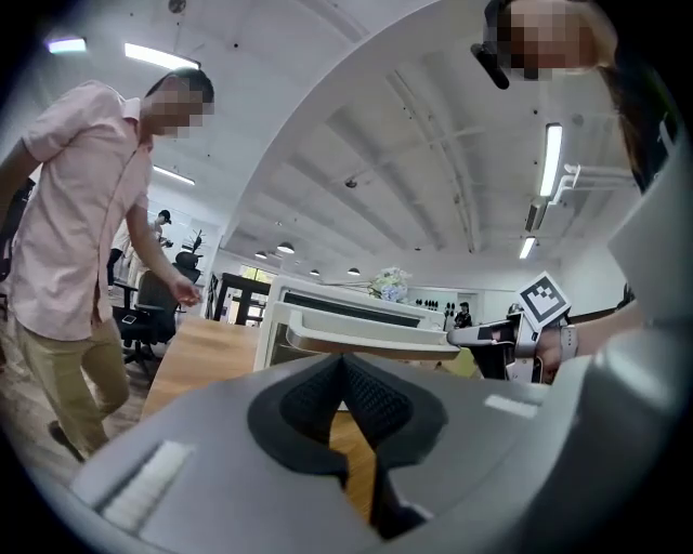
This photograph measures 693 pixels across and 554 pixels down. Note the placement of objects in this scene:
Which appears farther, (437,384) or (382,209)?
(382,209)

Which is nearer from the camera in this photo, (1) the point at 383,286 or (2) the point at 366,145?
(1) the point at 383,286

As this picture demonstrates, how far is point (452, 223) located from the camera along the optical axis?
157.59 inches

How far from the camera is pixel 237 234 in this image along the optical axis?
5.648 metres

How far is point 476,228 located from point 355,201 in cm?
350.4

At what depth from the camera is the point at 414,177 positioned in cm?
289.8

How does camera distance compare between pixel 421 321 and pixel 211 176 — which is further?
pixel 211 176

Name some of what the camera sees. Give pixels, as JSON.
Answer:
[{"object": "oven", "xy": [325, 307]}]

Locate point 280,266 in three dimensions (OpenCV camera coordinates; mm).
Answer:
(-2446, -379, 6338)

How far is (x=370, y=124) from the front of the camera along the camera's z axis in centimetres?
201.9

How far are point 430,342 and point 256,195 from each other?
2.573m

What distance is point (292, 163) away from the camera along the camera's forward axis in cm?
314.8

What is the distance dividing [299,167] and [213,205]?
3086 millimetres

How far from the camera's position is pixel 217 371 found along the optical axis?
321 millimetres

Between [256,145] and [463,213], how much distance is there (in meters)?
4.894

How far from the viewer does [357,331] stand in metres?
0.238

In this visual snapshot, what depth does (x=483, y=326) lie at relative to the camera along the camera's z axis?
200 millimetres

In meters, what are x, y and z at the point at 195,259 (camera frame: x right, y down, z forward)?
(-1.314, -0.153, 1.177)
